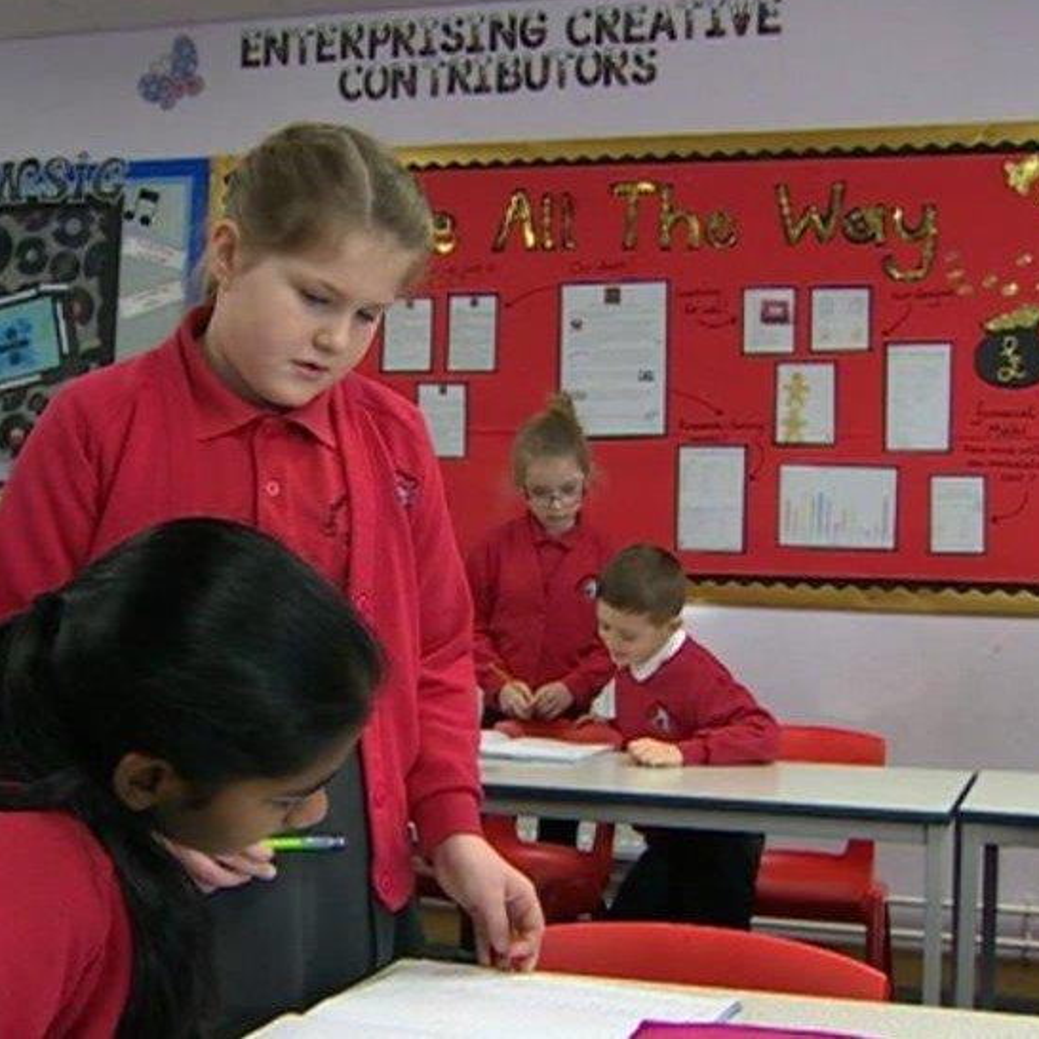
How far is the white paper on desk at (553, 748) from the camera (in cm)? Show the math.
Edge pixels: (481, 739), (611, 751)
Real size ≈ 26.1 cm
Apparent size = sqrt((611 - 481)^2 + (751 - 739)^2) = 131 px
Focal length ≈ 1640 px
Distance = focal length * real size / apparent size = 1640 * 26.1 / 131 = 326.7 cm
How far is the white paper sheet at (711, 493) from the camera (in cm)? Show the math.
Edge pixels: (712, 446), (709, 553)
Real size ≈ 31.1 cm
Apparent size = sqrt((712 - 709)^2 + (553 - 446)^2) = 107 px
Distance = focal length * real size / apparent size = 1640 * 31.1 / 107 = 476.7 cm
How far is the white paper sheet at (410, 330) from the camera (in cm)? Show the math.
Edge pixels: (407, 300), (407, 372)
Real size ≈ 22.2 cm
Apparent size = 372 - 300 = 72 px
Distance = focal length * real size / apparent size = 1640 * 22.2 / 72 = 505.7 cm
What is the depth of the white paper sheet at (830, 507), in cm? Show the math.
Edge pixels: (778, 507), (897, 507)
Real size ≈ 33.8 cm
Apparent size = 897 - 778 = 119 px
Distance = focal length * real size / apparent size = 1640 * 33.8 / 119 = 465.8 cm
